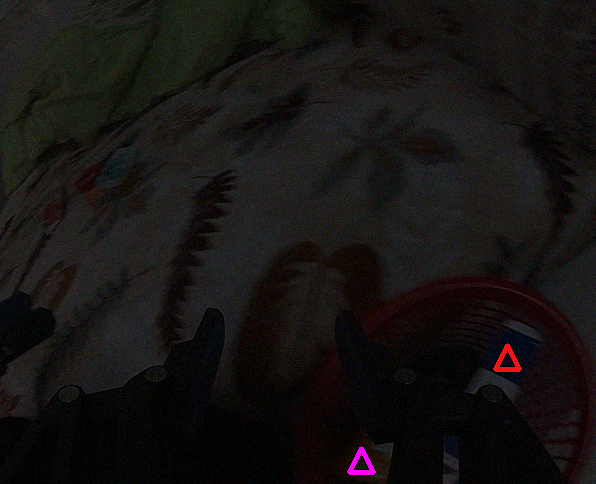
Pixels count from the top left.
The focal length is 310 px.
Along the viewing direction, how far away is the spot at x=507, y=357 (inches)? Judging by eye, the spot at x=507, y=357 is 6.8 inches from the camera.
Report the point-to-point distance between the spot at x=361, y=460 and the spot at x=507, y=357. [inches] Taking depth into account, the spot at x=361, y=460 and the spot at x=507, y=357 are 5.0 inches apart.
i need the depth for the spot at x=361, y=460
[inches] In camera coordinates, the spot at x=361, y=460 has a depth of 6.6 inches.
